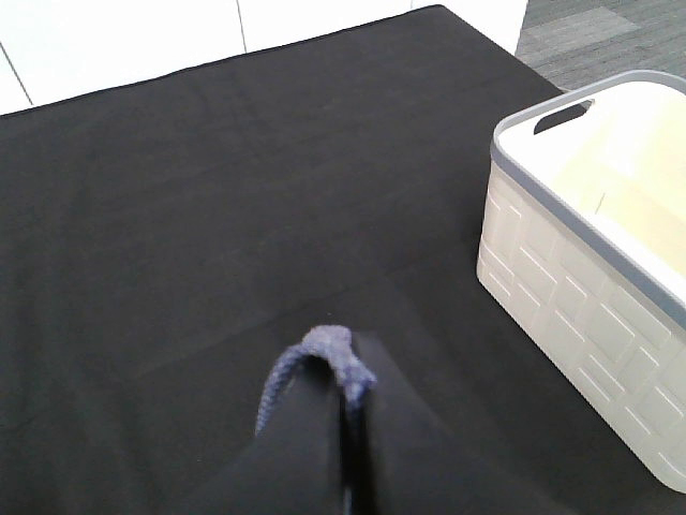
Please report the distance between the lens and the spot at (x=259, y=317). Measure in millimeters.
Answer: 626 mm
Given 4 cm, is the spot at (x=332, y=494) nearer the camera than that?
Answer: no
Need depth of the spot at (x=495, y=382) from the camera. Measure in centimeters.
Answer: 56.4 cm
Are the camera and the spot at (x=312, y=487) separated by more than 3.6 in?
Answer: no
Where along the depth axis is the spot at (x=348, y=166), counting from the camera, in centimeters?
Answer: 80.4 cm
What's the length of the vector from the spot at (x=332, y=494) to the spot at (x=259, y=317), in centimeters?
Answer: 57.3 cm
